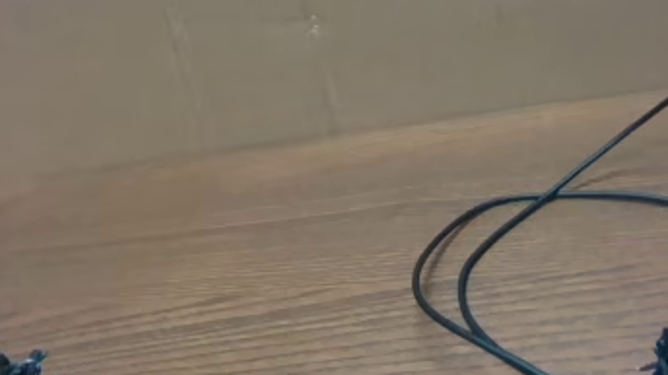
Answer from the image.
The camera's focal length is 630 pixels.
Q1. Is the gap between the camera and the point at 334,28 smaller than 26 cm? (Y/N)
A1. N

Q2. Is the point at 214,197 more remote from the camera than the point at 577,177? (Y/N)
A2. Y

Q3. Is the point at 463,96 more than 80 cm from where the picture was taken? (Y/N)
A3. N

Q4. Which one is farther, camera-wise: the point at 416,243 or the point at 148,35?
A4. The point at 148,35

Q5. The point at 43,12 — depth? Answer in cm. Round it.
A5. 66 cm

